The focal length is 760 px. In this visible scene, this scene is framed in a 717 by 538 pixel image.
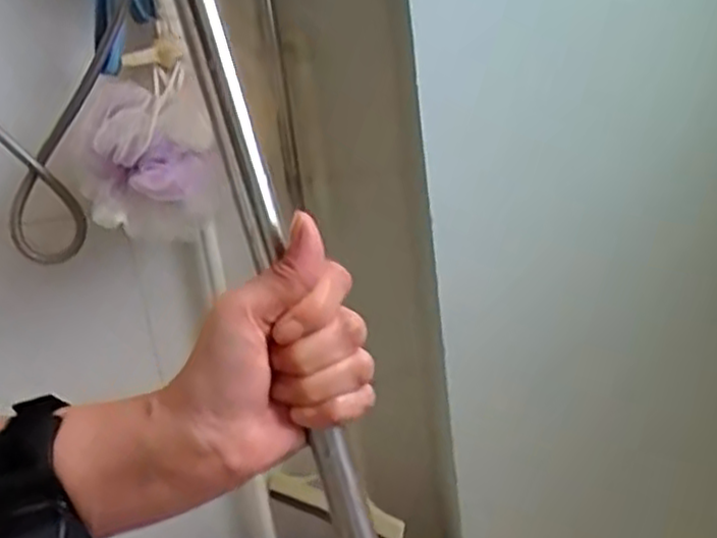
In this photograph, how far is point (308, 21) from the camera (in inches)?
37.98

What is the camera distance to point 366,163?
1.046 metres

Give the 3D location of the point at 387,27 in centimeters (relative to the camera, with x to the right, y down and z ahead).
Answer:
(3.2, -26.8, 84.6)

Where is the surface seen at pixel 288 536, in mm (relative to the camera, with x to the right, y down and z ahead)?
(-101, 388, 1111)

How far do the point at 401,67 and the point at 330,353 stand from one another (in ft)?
1.883

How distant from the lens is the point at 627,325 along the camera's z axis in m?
0.860

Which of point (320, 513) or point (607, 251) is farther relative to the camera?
point (320, 513)

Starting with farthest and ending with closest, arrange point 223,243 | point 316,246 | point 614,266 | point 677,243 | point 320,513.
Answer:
point 320,513 > point 223,243 > point 614,266 > point 677,243 > point 316,246

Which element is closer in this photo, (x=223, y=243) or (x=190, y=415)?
(x=190, y=415)

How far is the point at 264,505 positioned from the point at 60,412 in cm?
81.0

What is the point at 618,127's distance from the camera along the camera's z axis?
495mm

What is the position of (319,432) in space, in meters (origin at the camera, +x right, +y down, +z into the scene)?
(-0.018, 0.075, 0.351)

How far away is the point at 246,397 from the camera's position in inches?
13.18

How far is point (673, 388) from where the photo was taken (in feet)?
3.027

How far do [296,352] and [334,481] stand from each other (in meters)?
0.069

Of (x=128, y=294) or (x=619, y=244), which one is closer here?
(x=619, y=244)

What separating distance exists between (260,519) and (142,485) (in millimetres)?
814

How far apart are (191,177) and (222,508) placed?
600 millimetres

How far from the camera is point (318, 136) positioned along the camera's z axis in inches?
38.15

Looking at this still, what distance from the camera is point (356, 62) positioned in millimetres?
945

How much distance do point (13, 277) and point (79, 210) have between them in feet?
0.413

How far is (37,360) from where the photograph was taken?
0.968 metres

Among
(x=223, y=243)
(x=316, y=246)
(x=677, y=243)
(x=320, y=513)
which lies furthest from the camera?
(x=320, y=513)
